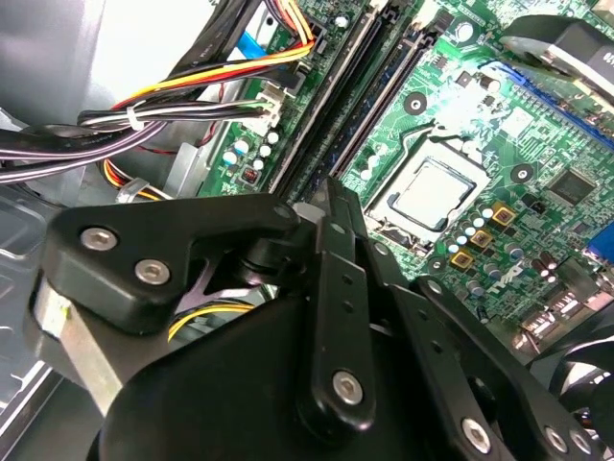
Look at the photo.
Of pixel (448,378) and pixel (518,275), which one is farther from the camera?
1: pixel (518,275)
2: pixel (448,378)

1

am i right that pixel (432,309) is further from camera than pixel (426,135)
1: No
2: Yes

1

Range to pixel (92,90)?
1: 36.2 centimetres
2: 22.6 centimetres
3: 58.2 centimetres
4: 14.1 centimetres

2

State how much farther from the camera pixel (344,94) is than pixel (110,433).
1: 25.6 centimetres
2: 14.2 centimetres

2

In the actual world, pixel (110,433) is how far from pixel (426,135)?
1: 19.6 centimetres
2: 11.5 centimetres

1

